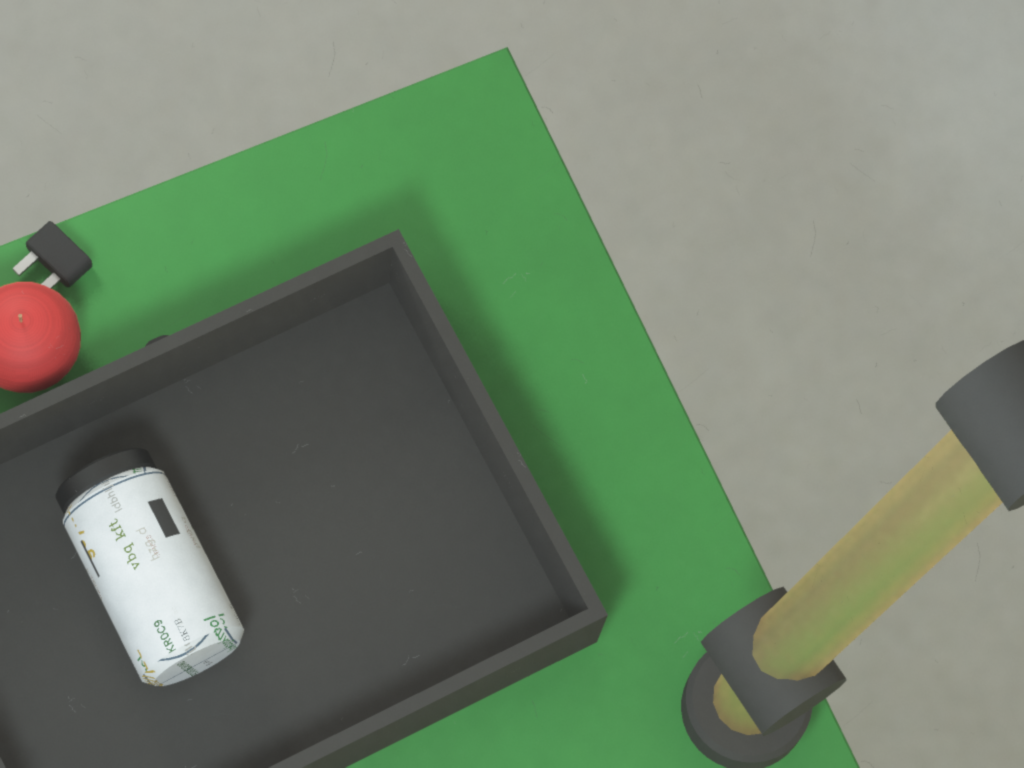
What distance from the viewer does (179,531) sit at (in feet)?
7.024

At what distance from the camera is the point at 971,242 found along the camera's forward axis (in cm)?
333.1

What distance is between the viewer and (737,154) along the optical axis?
10.967ft

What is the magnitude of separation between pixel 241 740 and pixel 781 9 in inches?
57.29

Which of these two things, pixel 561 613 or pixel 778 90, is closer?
pixel 561 613

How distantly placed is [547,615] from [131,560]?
0.286m

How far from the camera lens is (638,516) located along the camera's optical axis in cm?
223.6

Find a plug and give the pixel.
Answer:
(55,256)

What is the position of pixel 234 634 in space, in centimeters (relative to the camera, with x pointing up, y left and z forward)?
(-16.3, 18.1, 213.2)

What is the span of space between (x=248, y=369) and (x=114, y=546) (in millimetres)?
183

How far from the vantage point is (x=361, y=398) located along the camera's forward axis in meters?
2.245

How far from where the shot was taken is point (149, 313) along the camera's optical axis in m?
2.256

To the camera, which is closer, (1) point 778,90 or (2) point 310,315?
(2) point 310,315

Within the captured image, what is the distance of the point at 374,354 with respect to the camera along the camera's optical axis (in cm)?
225.5

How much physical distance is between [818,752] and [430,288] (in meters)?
0.406

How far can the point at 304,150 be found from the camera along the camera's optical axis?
90.62 inches

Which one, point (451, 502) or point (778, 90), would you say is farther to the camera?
point (778, 90)

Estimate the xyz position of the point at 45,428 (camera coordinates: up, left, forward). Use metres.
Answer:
(-0.030, 0.312, 2.190)
